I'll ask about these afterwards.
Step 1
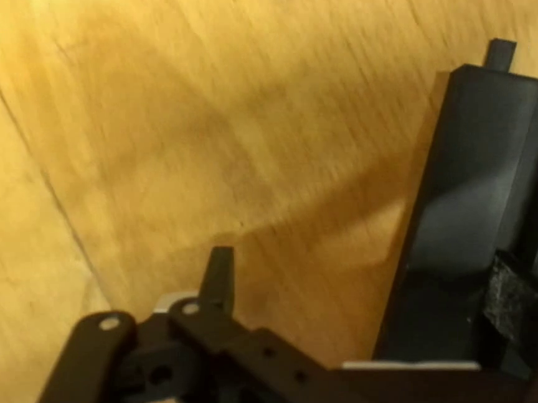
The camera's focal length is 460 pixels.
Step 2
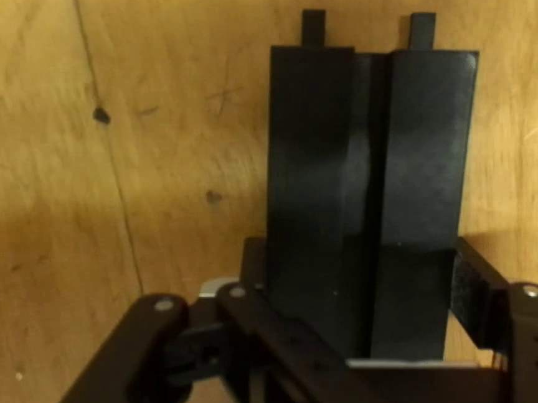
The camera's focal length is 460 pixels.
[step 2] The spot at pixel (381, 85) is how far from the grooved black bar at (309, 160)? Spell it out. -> thirty-four millimetres
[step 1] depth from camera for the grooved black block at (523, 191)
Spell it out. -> one hundred forty-nine millimetres
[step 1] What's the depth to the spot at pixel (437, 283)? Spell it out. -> one hundred fifty-one millimetres
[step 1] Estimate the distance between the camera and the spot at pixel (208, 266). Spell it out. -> one hundred thirty-nine millimetres
